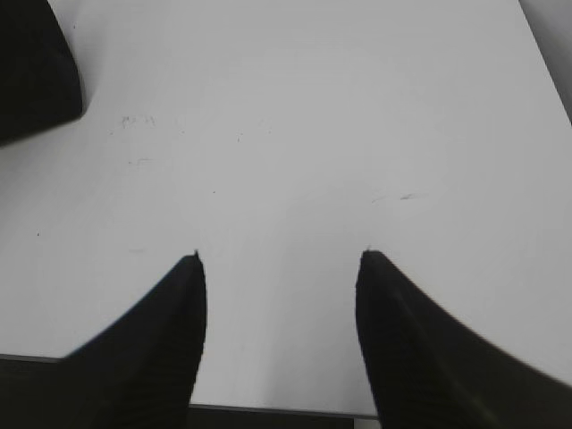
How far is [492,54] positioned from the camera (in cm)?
51.9

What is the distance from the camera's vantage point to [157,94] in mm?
474

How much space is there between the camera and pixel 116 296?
0.344m

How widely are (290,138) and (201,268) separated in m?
0.340

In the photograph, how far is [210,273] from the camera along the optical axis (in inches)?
14.02

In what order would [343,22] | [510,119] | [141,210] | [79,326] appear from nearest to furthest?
[79,326] < [141,210] < [510,119] < [343,22]

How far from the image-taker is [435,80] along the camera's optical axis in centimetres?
49.2

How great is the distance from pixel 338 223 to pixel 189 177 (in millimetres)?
146

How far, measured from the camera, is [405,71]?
50.2cm

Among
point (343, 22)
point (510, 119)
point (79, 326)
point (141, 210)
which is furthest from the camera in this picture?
point (343, 22)

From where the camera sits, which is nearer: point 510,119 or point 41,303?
point 41,303

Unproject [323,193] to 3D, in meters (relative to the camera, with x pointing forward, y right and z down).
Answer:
(0.403, 0.033, -0.004)

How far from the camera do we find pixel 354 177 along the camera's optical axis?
414 millimetres

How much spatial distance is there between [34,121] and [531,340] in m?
0.477

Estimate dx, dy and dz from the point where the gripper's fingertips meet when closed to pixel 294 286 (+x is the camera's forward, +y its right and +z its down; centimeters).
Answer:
(22.9, 0.6, 4.5)

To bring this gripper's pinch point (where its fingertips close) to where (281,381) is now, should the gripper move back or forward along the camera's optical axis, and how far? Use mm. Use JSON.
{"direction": "forward", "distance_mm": 189}

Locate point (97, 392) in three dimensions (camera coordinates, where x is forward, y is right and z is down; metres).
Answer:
(0.062, -0.027, 0.027)

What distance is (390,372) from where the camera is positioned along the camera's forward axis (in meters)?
0.094

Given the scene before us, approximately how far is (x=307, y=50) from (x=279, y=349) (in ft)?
1.146

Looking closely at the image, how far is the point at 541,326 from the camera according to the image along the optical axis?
334 millimetres

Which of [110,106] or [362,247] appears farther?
[110,106]

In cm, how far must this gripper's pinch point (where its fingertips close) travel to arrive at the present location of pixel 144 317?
4.5

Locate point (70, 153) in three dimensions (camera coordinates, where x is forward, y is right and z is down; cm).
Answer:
(42.6, -21.0, -4.3)

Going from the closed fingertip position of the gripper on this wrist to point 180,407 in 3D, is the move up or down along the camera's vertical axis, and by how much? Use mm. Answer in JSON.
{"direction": "down", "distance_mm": 19}

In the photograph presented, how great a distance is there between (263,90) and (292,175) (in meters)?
0.121

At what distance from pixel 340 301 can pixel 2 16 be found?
0.366 m

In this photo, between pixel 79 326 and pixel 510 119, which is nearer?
pixel 79 326
